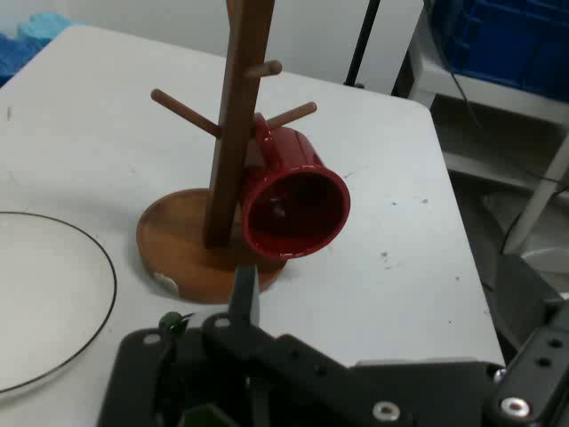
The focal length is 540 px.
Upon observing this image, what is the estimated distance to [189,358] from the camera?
5.13 inches

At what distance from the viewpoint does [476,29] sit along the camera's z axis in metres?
1.186

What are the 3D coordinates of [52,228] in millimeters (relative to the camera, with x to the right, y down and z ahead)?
(-202, 13, 471)

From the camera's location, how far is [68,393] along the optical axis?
1.299ft

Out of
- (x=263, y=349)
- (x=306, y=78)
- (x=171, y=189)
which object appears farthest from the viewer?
(x=306, y=78)

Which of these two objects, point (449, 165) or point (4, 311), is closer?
point (4, 311)

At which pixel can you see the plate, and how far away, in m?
(84,258), 0.463 m

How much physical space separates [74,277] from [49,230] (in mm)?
50

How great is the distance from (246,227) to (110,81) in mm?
399

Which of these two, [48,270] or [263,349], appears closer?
[263,349]

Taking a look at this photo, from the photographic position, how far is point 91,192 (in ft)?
1.845

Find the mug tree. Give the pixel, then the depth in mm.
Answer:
(236, 124), 430 mm

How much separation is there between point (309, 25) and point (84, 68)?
0.595m

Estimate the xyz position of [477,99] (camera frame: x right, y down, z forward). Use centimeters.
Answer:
(46.1, -27.2, 129.6)

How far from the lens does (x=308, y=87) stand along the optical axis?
0.864m

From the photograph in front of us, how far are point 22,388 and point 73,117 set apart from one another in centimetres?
36.4

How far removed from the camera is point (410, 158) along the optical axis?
759 millimetres

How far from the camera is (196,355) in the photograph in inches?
5.16

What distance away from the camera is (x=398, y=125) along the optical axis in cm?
83.0

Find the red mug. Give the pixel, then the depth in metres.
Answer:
(294,203), 0.542 metres
